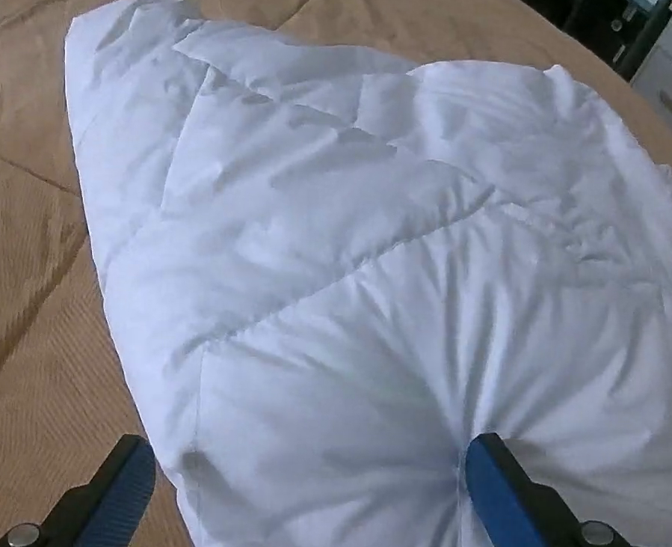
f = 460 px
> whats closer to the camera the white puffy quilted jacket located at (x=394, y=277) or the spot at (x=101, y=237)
It's the white puffy quilted jacket located at (x=394, y=277).
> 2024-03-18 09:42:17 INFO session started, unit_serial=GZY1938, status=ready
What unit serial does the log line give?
The log line gives the unit serial as GZY1938.
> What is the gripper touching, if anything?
It appears to be touching a white, puffy, stitched piece of fabric.
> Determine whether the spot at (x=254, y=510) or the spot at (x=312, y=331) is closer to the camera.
Going with the spot at (x=254, y=510).
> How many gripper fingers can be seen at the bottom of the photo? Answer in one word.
Two
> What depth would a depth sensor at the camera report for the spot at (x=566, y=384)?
I'd estimate 129 mm.
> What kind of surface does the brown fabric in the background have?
It has a finely ribbed surface with some creases in it.
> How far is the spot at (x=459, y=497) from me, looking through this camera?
Somewhere near 113 mm.
